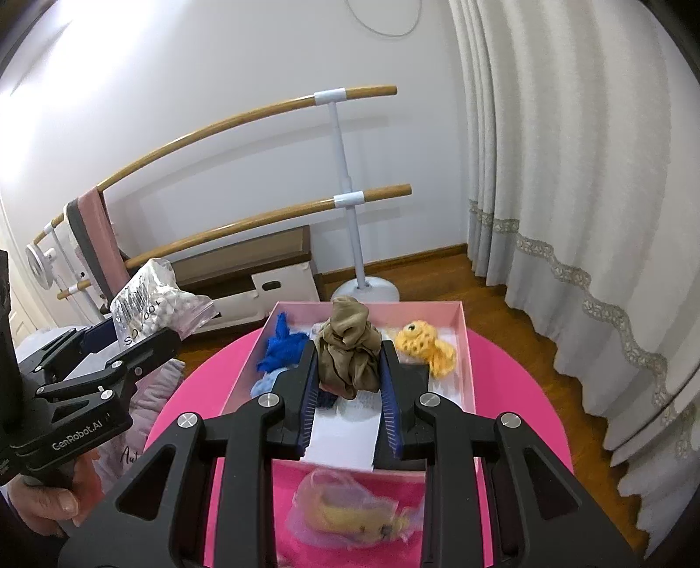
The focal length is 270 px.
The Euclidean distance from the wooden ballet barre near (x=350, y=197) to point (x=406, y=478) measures 44 inches.
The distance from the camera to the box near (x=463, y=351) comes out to 13 inches.
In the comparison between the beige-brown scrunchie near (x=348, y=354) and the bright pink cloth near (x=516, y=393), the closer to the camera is the beige-brown scrunchie.
